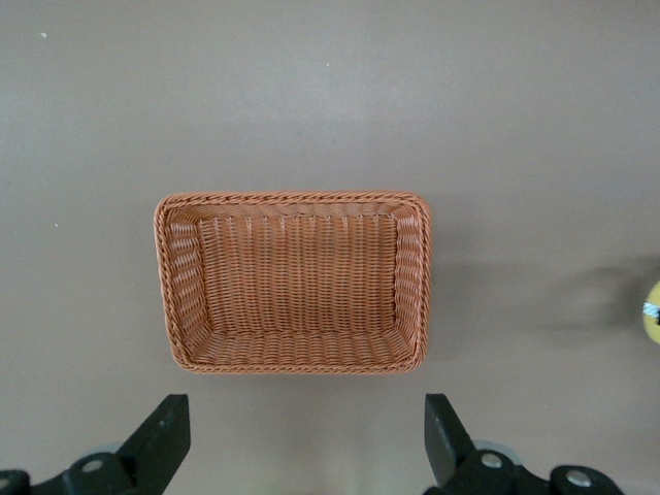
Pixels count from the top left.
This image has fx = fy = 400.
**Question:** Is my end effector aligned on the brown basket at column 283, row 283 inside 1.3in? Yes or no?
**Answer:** No.

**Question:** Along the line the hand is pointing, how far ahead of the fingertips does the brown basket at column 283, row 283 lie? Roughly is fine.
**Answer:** 40cm.

